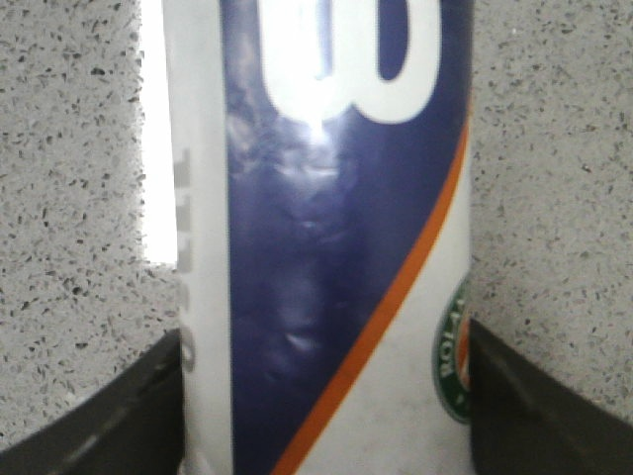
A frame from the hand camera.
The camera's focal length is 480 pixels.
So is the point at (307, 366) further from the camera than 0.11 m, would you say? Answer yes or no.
No
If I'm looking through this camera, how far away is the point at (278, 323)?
The point at (278, 323) sits about 0.082 m away.
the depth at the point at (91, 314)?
Somewhere near 0.142 m.
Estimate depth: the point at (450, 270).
Somewhere near 0.087 m.
